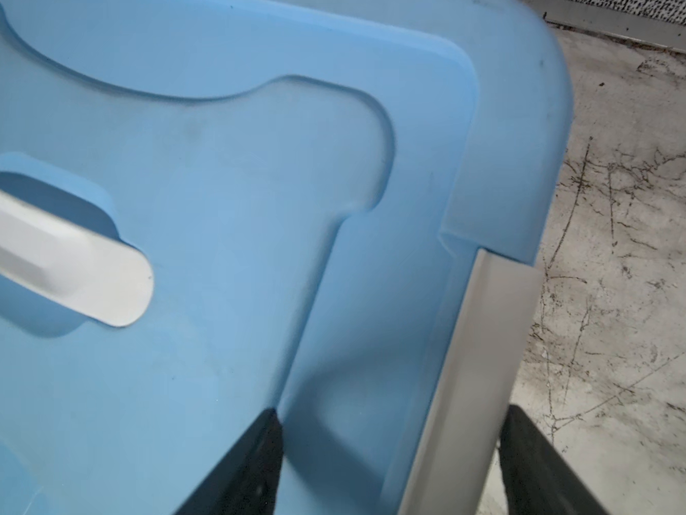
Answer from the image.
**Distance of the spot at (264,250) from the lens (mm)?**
Estimated at 109 millimeters.

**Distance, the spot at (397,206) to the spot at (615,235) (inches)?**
8.7 inches or so.

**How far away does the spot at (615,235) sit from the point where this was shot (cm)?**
22.4 centimeters, roughly.

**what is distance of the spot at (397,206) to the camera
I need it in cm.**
Approximately 9.7 centimeters.

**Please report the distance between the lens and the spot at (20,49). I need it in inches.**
The depth is 6.0 inches.

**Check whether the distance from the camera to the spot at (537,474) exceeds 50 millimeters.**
yes

